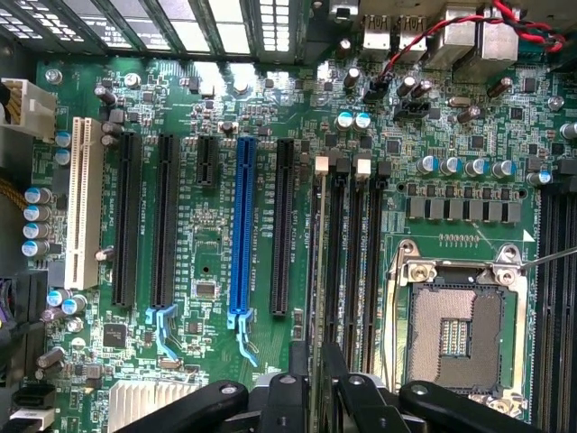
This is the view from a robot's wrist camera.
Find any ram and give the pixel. (316,271)
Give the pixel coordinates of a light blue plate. No light blue plate in this image.
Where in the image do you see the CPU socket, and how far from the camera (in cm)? (454,336), 19cm
